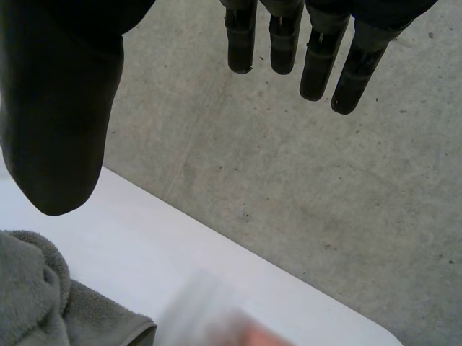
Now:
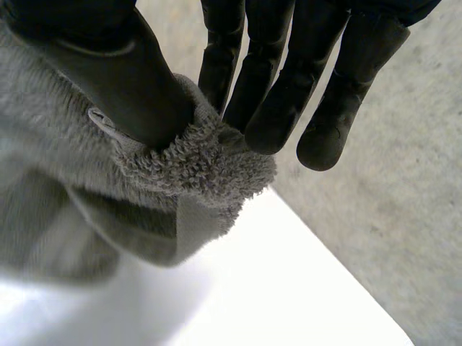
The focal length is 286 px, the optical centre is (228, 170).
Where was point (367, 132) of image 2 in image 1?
[292, 166]
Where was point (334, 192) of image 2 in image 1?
[284, 225]
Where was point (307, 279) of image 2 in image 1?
[286, 317]
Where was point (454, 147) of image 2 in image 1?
[362, 159]
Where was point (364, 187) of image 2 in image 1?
[307, 213]
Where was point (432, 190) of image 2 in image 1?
[360, 199]
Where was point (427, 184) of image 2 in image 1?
[354, 195]
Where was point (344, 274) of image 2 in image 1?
[317, 296]
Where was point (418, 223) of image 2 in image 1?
[359, 229]
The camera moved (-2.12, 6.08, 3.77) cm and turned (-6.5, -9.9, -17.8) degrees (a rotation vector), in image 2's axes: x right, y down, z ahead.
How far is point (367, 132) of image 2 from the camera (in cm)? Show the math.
Same point in image 1: (292, 166)
Lens distortion: small
Without the rotation = (292, 166) rotated by (6.5, 9.9, 17.8) degrees = (349, 162)
Disparity in y = 162 − 132 = 30 px
Pixels from centre = 162 − 170 = -8 px
Depth = (focal length × move down − pixels from centre × move ahead) / disparity = (286 × 6.08 − (-8) × 3.77) / 30 = (1738.88 − (-30.16)) / 30 = 1769.04 / 30 = 59.0 cm
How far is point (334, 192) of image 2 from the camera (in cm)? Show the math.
Same point in image 1: (284, 225)
Lens distortion: small
Without the rotation = (284, 225) rotated by (6.5, 9.9, 17.8) degrees = (320, 217)
Disparity in y = 217 − 192 = 25 px
Pixels from centre = 217 − 170 = 47 px
Depth = (focal length × move down − pixels from centre × move ahead) / disparity = (286 × 6.08 − 47 × 3.77) / 25 = (1738.88 − 177.19) / 25 = 1561.69 / 25 = 62.5 cm
